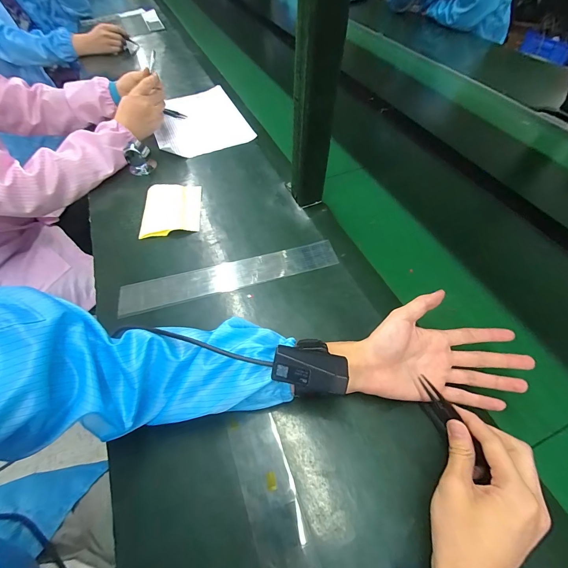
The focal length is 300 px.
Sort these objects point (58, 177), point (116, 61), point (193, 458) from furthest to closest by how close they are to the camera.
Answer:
point (116, 61)
point (58, 177)
point (193, 458)

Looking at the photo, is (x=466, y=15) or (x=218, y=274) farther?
(x=466, y=15)

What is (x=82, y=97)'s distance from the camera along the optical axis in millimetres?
692

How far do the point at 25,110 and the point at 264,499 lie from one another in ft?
3.134

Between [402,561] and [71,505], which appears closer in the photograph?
[402,561]

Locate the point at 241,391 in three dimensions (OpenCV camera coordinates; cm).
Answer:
(-4.2, 10.5, 29.0)

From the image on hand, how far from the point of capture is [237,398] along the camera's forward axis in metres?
0.290

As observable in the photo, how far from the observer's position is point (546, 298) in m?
0.475

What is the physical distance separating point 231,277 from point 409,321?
24.9 cm

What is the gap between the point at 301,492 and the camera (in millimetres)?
288

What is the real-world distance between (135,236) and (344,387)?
16.72 inches

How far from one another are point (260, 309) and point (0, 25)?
59.70 inches

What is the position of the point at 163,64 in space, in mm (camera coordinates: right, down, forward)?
(-386, -706, 948)

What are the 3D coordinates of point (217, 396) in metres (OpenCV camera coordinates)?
(-0.066, 0.111, 0.292)

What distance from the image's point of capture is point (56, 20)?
4.587 ft

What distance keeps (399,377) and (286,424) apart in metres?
0.130

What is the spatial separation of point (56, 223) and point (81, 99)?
0.318 m

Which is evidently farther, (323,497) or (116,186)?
(116,186)

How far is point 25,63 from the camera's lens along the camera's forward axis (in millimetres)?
1089

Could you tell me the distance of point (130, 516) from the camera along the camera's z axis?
0.931ft

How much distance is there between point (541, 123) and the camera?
75.3 cm

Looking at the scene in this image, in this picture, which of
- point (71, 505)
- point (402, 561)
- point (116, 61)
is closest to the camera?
point (402, 561)

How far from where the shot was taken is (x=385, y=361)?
1.001ft
